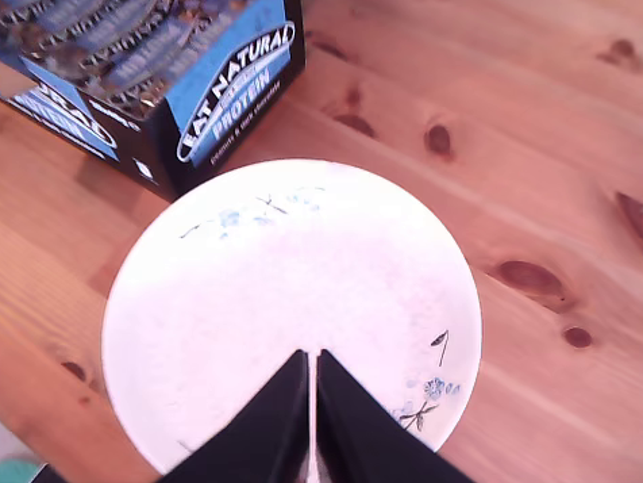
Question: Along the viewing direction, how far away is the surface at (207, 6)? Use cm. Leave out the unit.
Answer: 41.9

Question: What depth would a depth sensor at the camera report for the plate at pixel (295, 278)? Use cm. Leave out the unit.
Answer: 35.3

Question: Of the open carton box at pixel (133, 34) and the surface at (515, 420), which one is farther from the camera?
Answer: open carton box at pixel (133, 34)

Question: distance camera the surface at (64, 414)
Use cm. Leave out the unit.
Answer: 33.3

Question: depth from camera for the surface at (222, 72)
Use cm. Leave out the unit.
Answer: 35.1

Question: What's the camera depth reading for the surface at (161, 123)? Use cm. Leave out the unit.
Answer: 32.3

